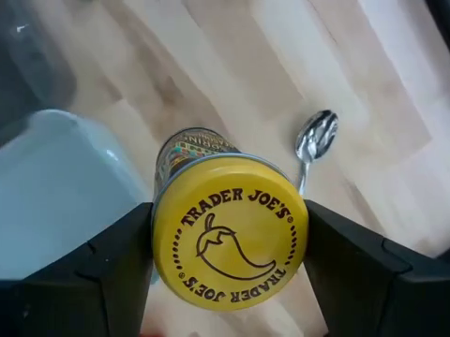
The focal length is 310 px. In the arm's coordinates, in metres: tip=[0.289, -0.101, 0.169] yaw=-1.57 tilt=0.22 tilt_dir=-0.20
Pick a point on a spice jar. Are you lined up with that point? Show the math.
Spice jar: pixel (192, 150)
Going straight down, the gripper lands at: (231, 217)
Gap right in the image ≈ -0.014 m
Gap up in the image ≈ 0.022 m
Image right, in the arm's axes = (cos(yaw), sin(yaw)) = (cos(-1.57), sin(-1.57)) = (0.001, -1.000)
Image up, in the arm's axes = (-sin(yaw), cos(yaw)) = (1.000, 0.001)
Move = gap right · image right + gap up · image up = -0.014 · (0.001, -1.000) + 0.022 · (1.000, 0.001) = (0.022, 0.014) m
New position = tip + move = (0.289, -0.101) + (0.022, 0.014) = (0.311, -0.087) m
Length of the move = √(0.022² + 0.014²) = 0.026 m
Lined up (within 0.02 m)? 0.026 ≥ 0.02, so no
